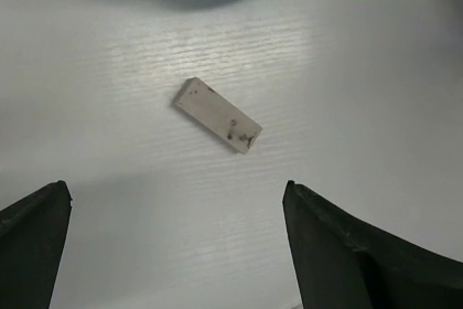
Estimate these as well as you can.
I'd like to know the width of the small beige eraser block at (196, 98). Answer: About 20 millimetres.
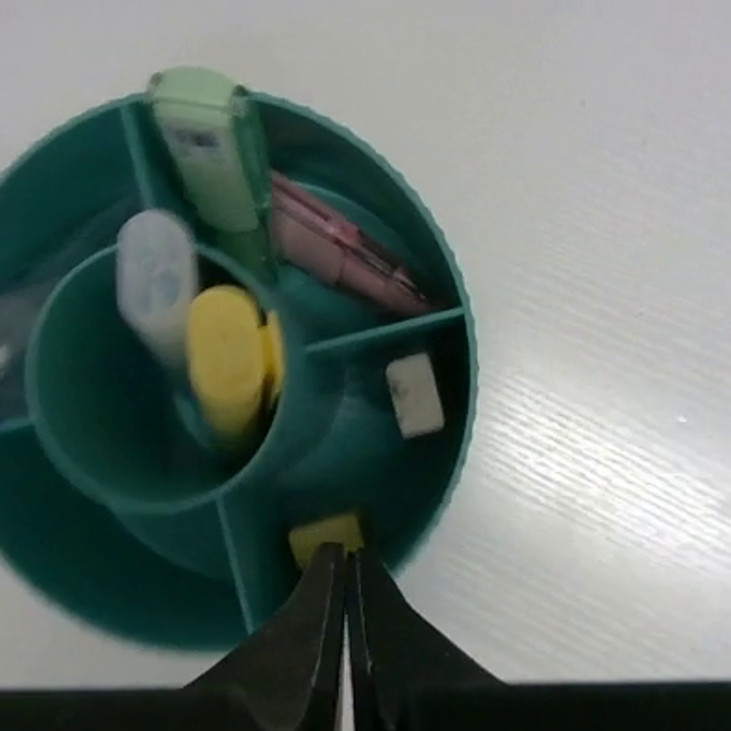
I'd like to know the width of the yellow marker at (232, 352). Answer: About 19 millimetres.
